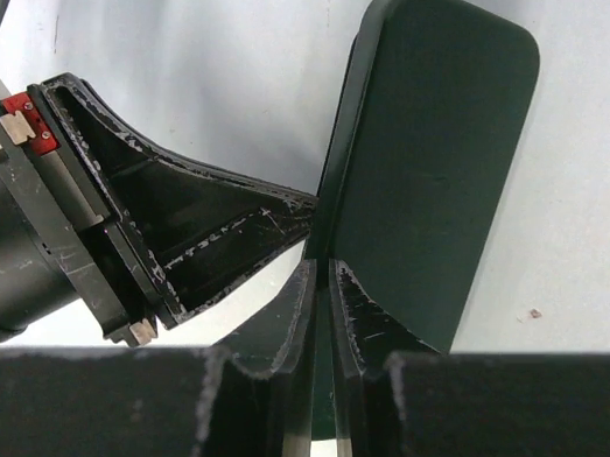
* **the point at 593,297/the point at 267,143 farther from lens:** The point at 267,143
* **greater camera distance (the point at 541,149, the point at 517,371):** The point at 541,149
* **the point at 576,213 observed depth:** 17.8 cm
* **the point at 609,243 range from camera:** 17.3 cm
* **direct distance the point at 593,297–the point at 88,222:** 19.4 cm
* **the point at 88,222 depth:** 15.7 cm
